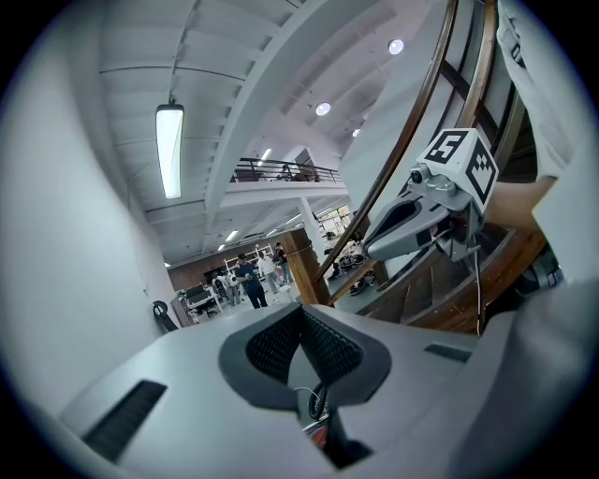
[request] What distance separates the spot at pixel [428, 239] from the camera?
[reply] Around 12 cm.
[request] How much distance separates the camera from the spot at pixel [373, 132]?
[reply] Around 150 cm.
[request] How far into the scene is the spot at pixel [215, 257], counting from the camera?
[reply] Around 557 cm.
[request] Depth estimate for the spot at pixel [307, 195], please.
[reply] Around 419 cm.
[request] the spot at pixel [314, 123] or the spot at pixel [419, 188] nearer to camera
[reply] The spot at pixel [419, 188].
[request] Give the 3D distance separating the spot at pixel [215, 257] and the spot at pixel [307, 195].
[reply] Around 466 cm.
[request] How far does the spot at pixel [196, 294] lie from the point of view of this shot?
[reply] Around 405 cm.
